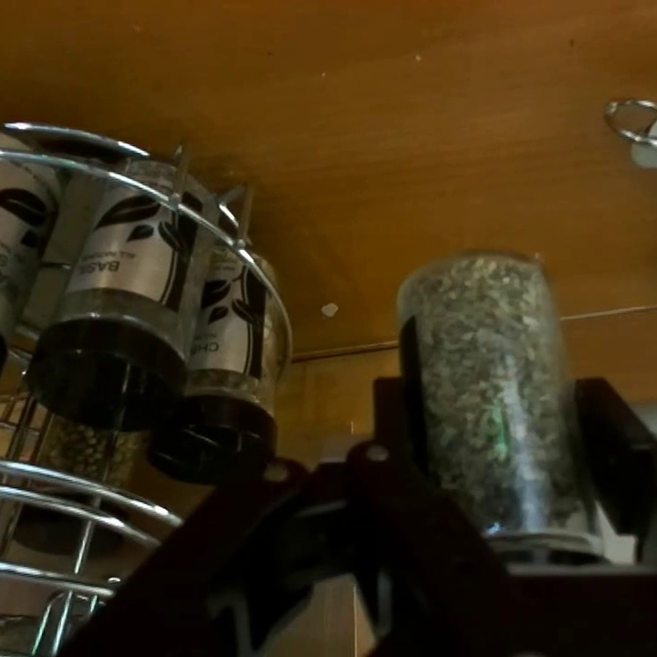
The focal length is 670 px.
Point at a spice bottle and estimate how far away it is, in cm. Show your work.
Location: (484, 366)
Edge pixels: (423, 426), (572, 395)
Span in pixels = sqrt((572 - 423)^2 + (426 - 395)^2) = 152 px
True span: about 3.7 cm
Depth = focal length * true span / span in pixels = 670 * 3.7 / 152 = 16.3 cm
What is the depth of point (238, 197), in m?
0.277
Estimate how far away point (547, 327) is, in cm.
17.1
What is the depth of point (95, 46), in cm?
23.1
